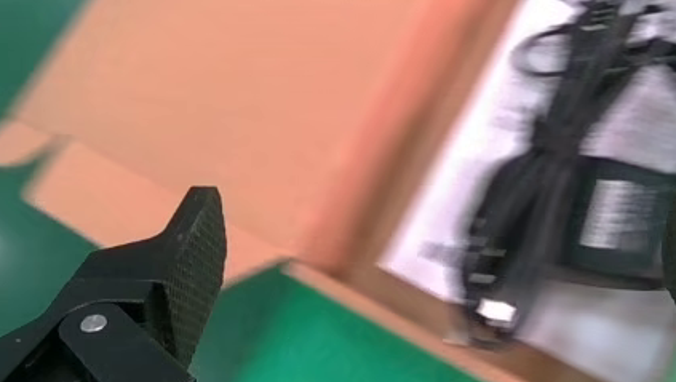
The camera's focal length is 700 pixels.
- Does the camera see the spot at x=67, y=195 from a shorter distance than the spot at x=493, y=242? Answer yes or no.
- no
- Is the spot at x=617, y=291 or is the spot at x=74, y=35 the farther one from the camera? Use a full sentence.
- Comparing the spot at x=74, y=35 and the spot at x=617, y=291, the more distant object is the spot at x=74, y=35.
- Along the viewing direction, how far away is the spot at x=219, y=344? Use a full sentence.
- The depth at the spot at x=219, y=344 is 42.5 cm.
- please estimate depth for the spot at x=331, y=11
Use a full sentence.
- The photo places the spot at x=331, y=11 at a depth of 37.6 cm.
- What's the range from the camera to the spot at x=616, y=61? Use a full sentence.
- The distance between the lens and the spot at x=616, y=61 is 30.1 cm.
